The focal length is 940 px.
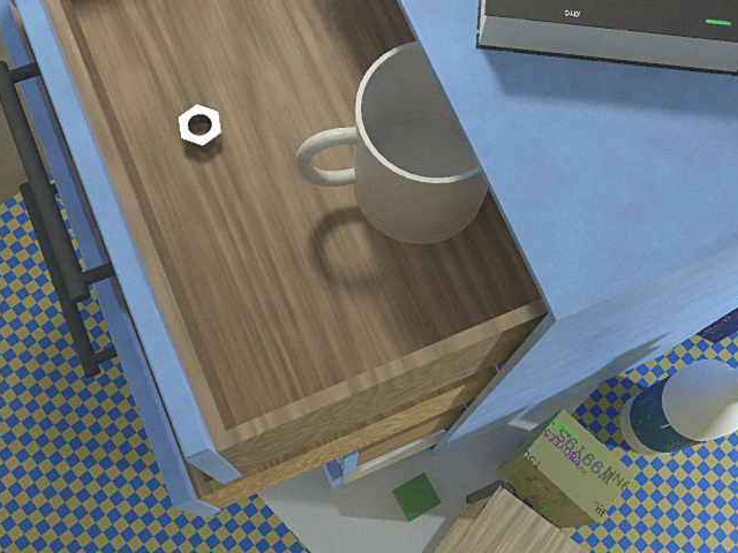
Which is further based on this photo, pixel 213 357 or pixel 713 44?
pixel 213 357

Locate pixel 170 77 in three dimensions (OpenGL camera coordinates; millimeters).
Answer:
(-137, 137, -655)

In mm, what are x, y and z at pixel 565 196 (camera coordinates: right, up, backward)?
(99, 41, -472)

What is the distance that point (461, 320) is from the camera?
61.2 cm

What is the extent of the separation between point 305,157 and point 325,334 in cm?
11.8

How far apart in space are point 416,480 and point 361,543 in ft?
0.310

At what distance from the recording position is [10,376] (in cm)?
107.7

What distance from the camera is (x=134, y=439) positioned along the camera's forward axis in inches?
41.75

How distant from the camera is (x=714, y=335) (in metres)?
1.090

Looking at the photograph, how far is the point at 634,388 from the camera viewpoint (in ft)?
3.587

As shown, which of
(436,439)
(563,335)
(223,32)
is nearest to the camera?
(563,335)

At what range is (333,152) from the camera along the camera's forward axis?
64.3cm

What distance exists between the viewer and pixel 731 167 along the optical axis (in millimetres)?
480

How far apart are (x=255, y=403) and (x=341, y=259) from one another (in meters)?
0.109

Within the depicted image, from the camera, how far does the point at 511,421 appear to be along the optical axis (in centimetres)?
106.0

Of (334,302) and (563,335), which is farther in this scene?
(334,302)

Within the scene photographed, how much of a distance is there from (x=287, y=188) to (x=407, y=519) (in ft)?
1.738
